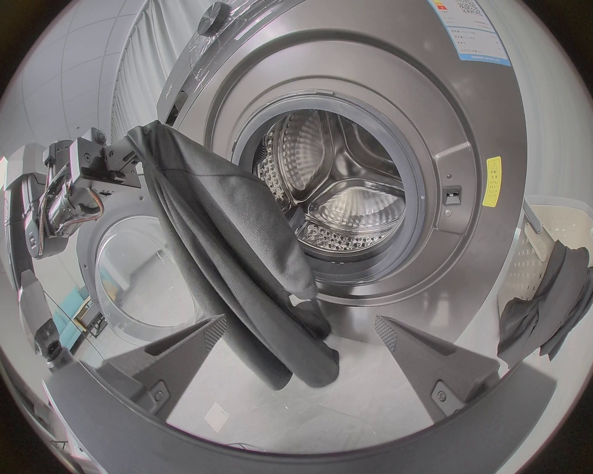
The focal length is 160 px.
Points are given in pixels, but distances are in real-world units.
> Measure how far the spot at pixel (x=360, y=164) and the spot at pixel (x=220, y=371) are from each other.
~909 millimetres.
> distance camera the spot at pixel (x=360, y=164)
~418 millimetres.
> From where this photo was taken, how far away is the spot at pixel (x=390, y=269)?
~229 millimetres.
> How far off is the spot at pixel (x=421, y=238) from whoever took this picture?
~179 millimetres.
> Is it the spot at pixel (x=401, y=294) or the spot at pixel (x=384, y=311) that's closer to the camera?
The spot at pixel (x=401, y=294).
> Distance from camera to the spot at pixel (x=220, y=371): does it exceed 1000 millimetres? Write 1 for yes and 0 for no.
0
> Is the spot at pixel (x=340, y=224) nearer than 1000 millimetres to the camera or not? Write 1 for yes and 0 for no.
1
